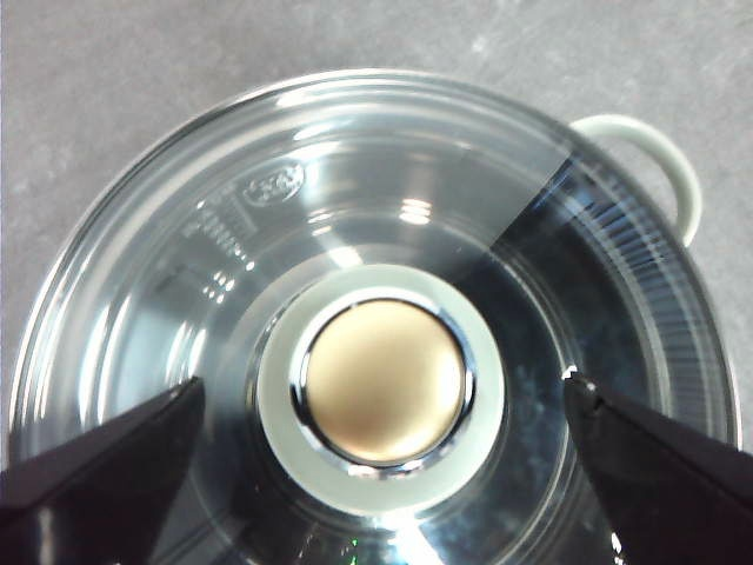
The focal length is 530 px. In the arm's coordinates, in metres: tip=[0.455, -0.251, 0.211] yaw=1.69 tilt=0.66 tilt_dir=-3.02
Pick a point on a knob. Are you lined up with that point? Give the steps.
Knob: pixel (382, 379)
Spot straight below the gripper: (385, 393)
Error right in the picture ≈ -0.001 m
Error up in the picture ≈ 0.004 m
Picture right, in the arm's axes = (cos(yaw), sin(yaw)) = (cos(1.69), sin(1.69)) = (-0.119, 0.993)
Picture up, in the arm's axes = (-sin(yaw), cos(yaw)) = (-0.993, -0.119)
Move = error right × picture right + error up × picture up = -0.001 × (-0.119, 0.993) + 0.004 × (-0.993, -0.119) = (-0.004, -0.001) m
Target = tip + move = (0.455, -0.251) + (-0.004, -0.001) = (0.451, -0.252) m
Length of the move = √((-0.004)² + (-0.001)²) = 0.004 m
Lined up (within 0.02 m)? 0.004 < 0.02, so yes
